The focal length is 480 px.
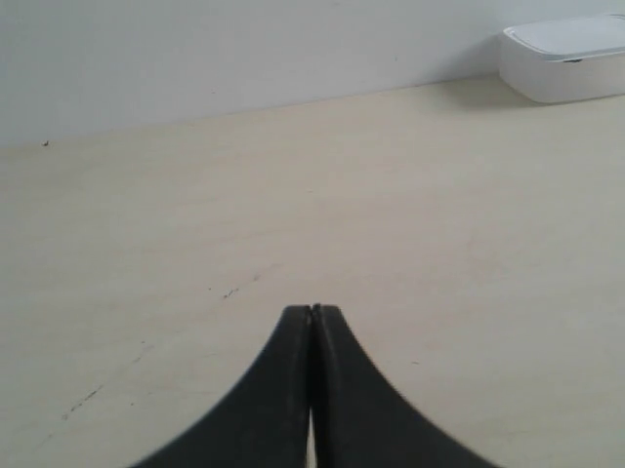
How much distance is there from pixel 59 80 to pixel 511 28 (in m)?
0.59

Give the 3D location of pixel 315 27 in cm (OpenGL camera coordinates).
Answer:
(0.7, 23.7, -61.8)

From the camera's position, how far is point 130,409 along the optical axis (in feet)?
0.99

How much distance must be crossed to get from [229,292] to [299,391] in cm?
30.8

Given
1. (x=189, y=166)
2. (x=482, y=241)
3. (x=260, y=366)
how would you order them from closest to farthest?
(x=260, y=366)
(x=482, y=241)
(x=189, y=166)

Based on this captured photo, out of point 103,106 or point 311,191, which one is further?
point 103,106

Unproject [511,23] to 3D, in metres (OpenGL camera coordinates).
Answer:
(0.268, 0.253, -0.650)

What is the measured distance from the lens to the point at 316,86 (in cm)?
66.6

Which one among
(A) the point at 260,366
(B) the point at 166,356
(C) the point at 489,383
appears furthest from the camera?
(B) the point at 166,356

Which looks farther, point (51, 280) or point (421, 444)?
point (51, 280)

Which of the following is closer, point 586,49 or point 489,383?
point 489,383

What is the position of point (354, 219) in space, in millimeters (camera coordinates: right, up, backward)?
(41, -7, -441)

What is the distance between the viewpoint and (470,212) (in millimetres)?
433

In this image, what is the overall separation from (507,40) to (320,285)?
458 millimetres

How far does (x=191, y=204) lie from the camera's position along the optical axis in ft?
1.61

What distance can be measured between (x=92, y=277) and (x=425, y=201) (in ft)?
1.00

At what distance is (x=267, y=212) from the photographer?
1.528 feet

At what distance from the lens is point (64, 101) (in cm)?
63.3

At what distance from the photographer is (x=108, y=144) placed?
62.9 centimetres

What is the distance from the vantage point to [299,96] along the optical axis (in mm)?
670

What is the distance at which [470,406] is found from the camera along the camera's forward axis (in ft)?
0.92

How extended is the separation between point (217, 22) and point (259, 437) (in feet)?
1.99

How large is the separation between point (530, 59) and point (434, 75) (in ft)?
0.43
